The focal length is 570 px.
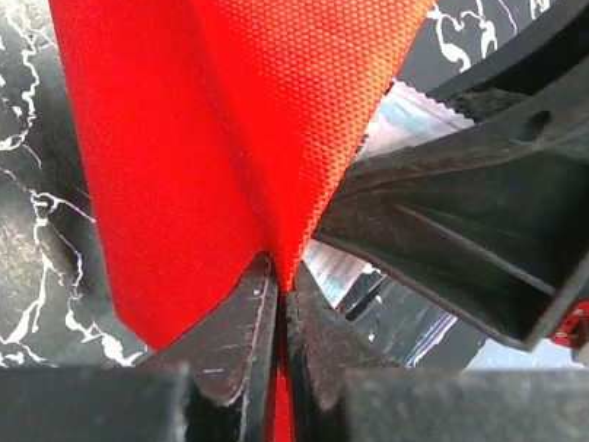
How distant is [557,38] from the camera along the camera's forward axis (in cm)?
13.9

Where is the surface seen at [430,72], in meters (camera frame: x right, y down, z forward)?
(0.097, -0.106, 0.405)

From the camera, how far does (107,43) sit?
14.5 centimetres

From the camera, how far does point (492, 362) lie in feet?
1.639

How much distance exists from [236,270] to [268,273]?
0.024m

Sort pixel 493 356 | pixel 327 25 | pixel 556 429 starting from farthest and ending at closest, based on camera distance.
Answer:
pixel 493 356
pixel 327 25
pixel 556 429

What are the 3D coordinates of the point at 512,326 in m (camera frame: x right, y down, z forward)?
(0.059, 0.028, 0.156)

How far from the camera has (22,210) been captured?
0.841ft

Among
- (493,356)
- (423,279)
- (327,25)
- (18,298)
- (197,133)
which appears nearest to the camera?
(327,25)

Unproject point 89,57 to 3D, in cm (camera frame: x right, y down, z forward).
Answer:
(-5.5, -4.4, 15.2)

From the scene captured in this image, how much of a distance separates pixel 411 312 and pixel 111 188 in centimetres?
30.2

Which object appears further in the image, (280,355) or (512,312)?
(512,312)

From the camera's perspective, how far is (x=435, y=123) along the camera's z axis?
0.497 ft

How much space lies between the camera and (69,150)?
0.265 meters

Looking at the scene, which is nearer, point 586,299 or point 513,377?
point 513,377

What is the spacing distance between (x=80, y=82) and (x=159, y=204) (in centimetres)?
4.1

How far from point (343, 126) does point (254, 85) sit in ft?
0.067

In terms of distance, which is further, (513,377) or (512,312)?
(512,312)

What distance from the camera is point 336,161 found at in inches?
4.19

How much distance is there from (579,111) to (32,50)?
0.227 m

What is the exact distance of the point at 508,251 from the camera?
5.75 inches

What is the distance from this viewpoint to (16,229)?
0.839 ft
